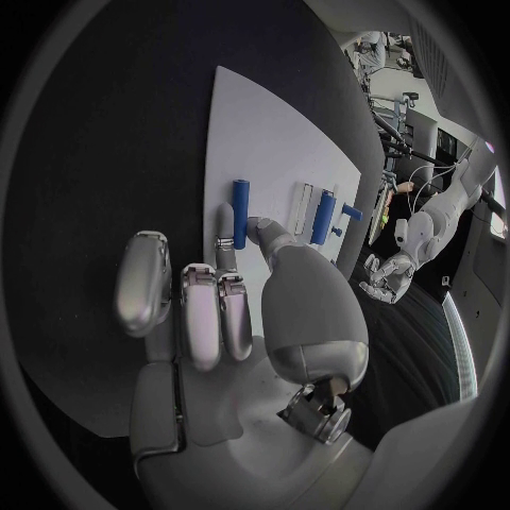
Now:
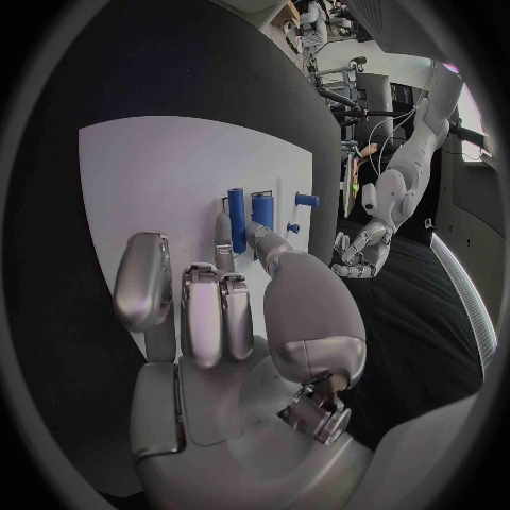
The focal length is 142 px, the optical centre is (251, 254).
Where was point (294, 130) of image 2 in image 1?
[353, 148]
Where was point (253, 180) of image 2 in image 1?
[321, 178]
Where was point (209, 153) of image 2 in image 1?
[301, 143]
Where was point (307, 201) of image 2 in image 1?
[352, 213]
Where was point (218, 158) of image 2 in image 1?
[305, 150]
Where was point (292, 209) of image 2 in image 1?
[339, 215]
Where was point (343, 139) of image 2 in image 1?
[384, 169]
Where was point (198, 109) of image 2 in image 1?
[299, 104]
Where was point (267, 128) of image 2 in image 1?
[336, 139]
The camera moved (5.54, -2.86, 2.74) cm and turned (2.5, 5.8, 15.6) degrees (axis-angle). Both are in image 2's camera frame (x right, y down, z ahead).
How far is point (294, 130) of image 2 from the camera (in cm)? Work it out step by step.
Same point in image 1: (353, 148)
Lens distortion: too large to triangulate
Depth ≈ 22.7 cm
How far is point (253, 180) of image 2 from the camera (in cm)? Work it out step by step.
Same point in image 1: (321, 178)
Lens distortion: too large to triangulate
Depth ≈ 17.2 cm
